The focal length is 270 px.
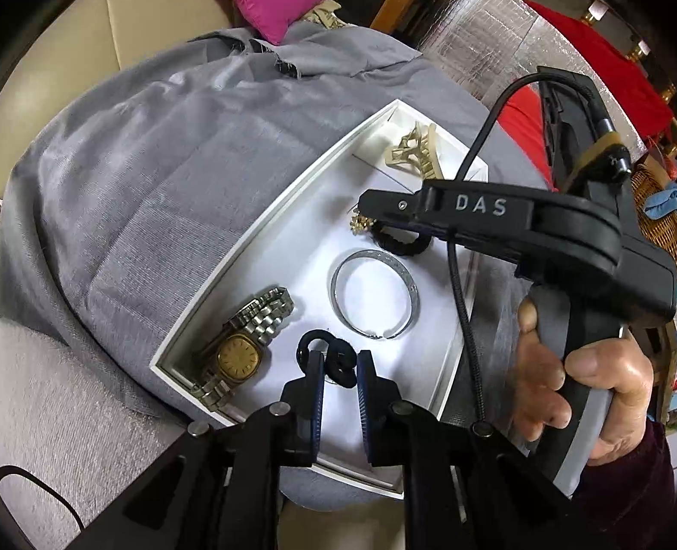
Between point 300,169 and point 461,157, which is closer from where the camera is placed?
point 300,169

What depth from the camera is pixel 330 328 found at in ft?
0.515

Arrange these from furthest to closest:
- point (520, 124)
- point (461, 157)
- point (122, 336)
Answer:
1. point (520, 124)
2. point (461, 157)
3. point (122, 336)

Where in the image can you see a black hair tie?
(333, 361)

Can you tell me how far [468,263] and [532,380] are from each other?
114mm

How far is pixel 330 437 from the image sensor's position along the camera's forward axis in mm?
129

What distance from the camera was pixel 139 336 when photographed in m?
0.129

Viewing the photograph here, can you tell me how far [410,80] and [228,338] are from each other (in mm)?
623

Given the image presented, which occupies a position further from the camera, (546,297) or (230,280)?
(230,280)

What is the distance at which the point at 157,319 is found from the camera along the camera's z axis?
0.446ft

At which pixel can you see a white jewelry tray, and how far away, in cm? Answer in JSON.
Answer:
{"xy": [235, 270], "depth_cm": 13.0}

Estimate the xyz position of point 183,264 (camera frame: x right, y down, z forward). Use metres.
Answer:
(-0.102, -0.009, 0.152)

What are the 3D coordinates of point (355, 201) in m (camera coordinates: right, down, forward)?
(0.014, -0.059, 0.207)

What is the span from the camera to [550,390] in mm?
84

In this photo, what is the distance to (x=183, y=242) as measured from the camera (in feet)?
0.513

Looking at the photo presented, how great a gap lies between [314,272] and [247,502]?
0.457 ft

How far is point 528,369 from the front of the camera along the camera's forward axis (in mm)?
94

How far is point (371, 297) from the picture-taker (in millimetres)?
175

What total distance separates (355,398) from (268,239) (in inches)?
4.36
